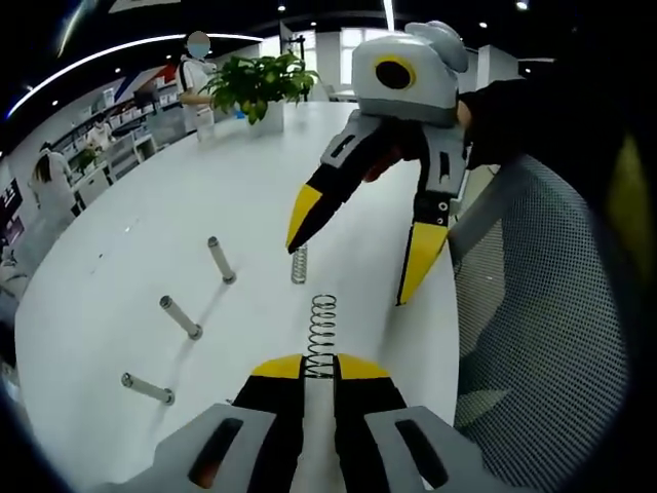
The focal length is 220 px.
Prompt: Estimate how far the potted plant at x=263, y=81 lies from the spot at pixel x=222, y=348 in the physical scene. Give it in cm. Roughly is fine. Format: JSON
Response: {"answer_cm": 71}

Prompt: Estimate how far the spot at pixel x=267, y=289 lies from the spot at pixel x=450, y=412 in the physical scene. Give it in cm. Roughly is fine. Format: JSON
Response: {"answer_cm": 21}

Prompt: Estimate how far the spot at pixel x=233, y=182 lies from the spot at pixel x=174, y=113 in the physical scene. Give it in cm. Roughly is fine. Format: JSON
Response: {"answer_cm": 263}

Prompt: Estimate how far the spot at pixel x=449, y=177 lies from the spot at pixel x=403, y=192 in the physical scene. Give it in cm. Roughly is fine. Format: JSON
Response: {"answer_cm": 26}

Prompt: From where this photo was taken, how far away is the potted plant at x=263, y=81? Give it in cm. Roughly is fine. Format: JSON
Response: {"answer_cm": 49}

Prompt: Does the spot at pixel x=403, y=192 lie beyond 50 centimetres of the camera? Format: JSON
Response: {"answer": false}

